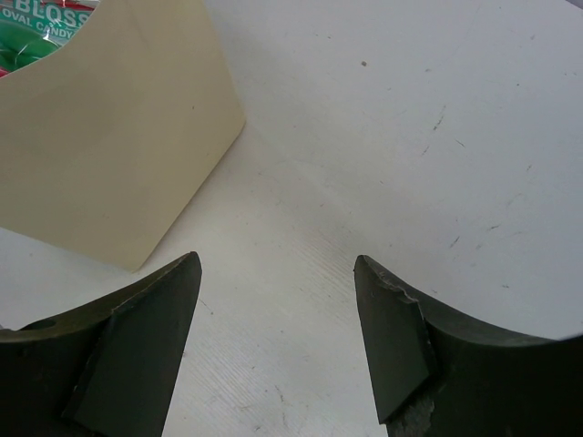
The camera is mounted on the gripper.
Along the approach axis, how far is the packet ahead of the jaws? -> 15.1 cm
Give the horizontal offset in the image from the fingertips to the packet. -> left: 15.5 cm
